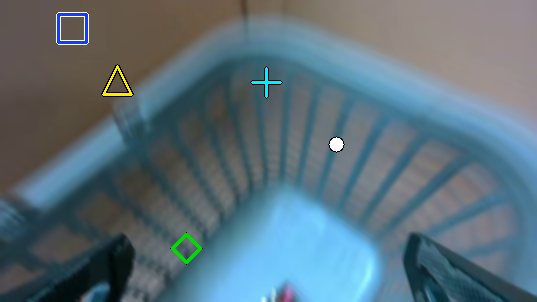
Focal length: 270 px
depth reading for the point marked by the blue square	292 mm.
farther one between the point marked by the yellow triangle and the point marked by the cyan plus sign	The point marked by the yellow triangle.
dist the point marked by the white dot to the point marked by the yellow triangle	296 mm.
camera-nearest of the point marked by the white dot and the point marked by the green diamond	The point marked by the white dot.
